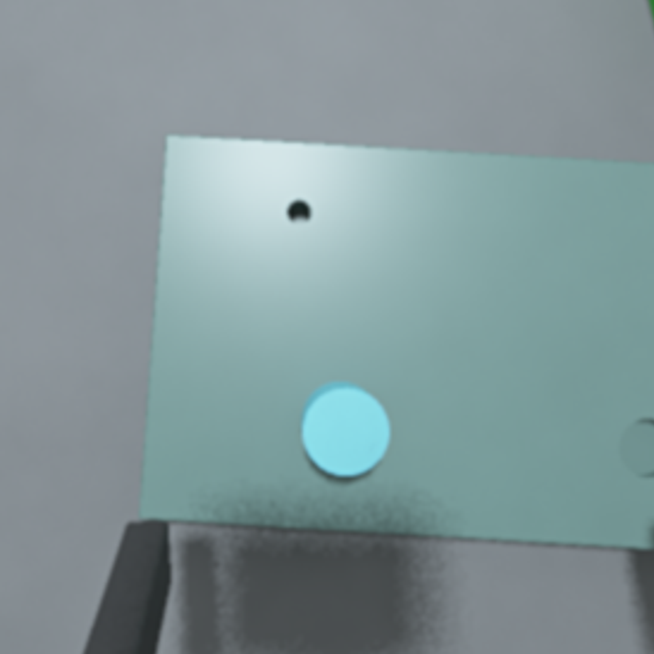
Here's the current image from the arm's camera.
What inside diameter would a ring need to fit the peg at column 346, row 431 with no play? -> approximately 2 centimeters
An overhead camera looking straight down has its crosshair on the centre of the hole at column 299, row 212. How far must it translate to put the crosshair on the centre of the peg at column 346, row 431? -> approximately 5 centimeters
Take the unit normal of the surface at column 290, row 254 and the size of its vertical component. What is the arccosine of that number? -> approximately 0 deg
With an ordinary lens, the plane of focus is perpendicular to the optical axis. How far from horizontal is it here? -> approximately 3 deg
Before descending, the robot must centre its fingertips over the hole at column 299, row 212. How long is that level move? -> approximately 8 centimeters
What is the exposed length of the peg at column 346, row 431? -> approximately 2 centimeters
